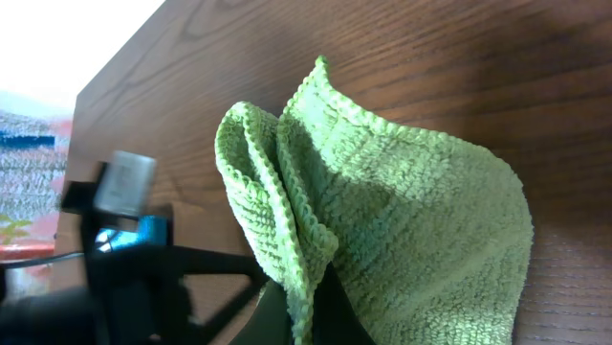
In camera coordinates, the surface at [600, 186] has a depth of 5.3 in.
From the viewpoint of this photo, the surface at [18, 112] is 33.2 in away.
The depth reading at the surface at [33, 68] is 27.7 in.
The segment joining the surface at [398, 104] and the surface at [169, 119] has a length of 12.5 in.
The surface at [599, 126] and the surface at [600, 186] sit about 1.1 in from each other.
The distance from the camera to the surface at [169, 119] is 16.2 in.
